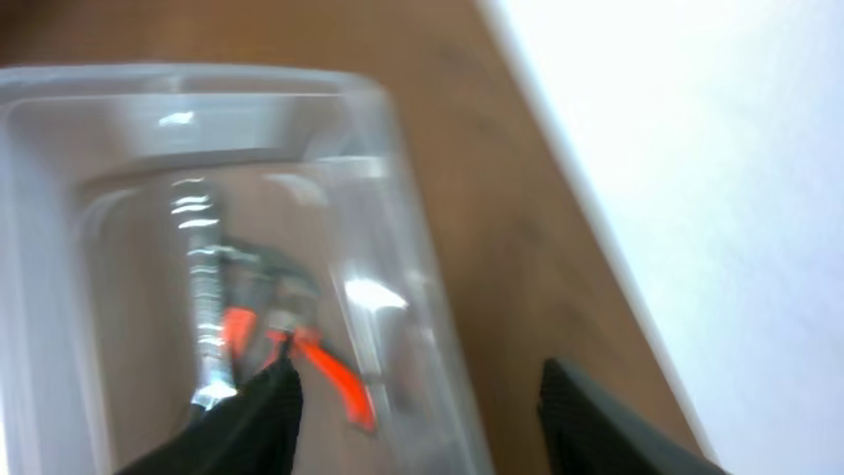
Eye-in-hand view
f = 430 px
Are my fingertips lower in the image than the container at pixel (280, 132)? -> yes
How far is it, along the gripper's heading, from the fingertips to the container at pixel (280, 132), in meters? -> 0.212 m
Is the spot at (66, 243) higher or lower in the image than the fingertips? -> higher
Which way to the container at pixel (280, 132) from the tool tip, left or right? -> left
